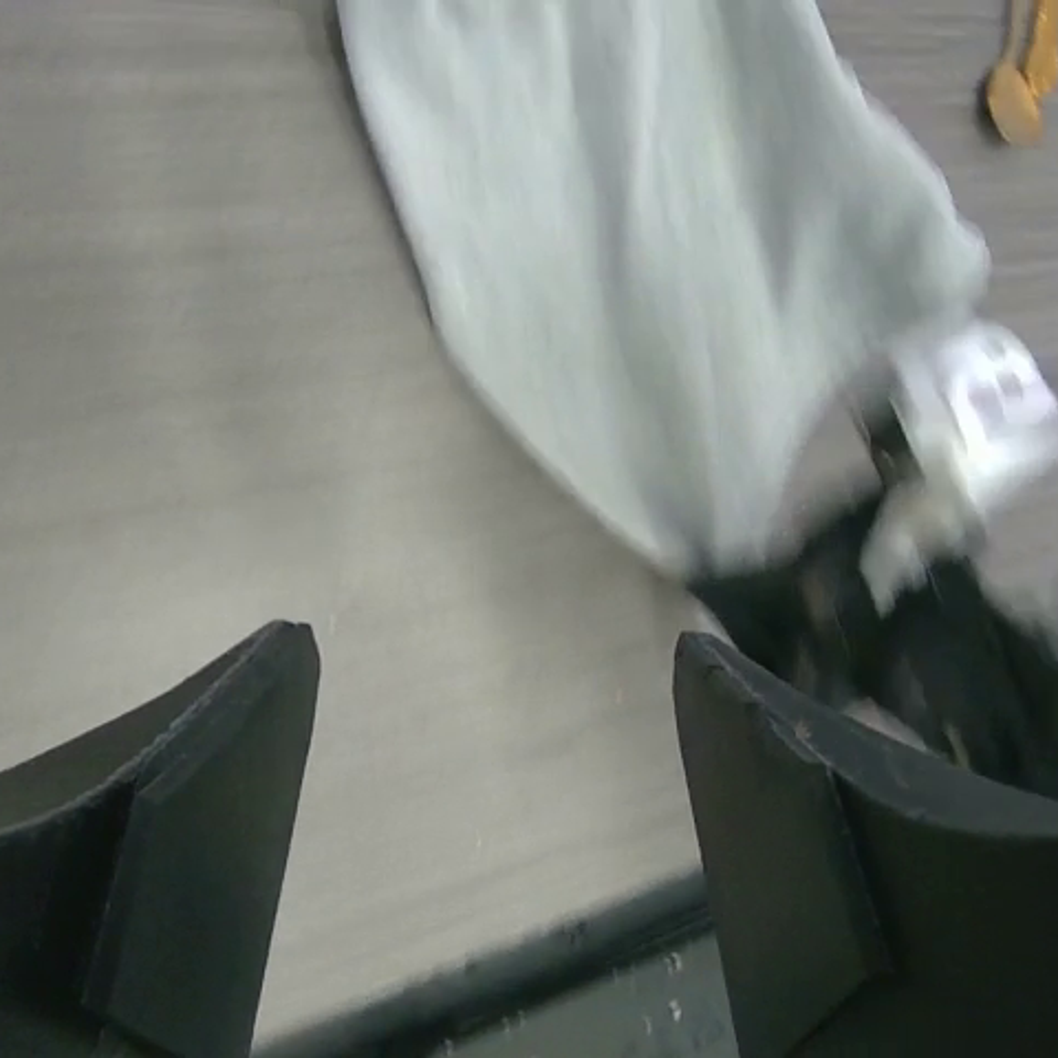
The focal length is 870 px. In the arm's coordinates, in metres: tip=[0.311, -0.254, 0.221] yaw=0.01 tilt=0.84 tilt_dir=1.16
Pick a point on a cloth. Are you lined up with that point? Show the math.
Cloth: pixel (673, 230)
Going straight down, the gripper lands at: (271, 519)
Error right in the image ≈ 0.182 m
Error up in the image ≈ 0.126 m
Image right, in the arm's axes = (cos(yaw), sin(yaw)) = (cos(0.01), sin(0.01)) = (1.000, 0.010)
Image up, in the arm's axes = (-sin(yaw), cos(yaw)) = (-0.010, 1.000)
Move = error right × image right + error up × image up = 0.182 × (1.000, 0.010) + 0.126 × (-0.010, 1.000) = (0.181, 0.128) m
Target = tip + move = (0.311, -0.254) + (0.181, 0.128) = (0.492, -0.126) m
Distance to move = √(0.181² + 0.128²) = 0.222 m
Lined up (within 0.02 m)? 0.222 ≥ 0.02, so no
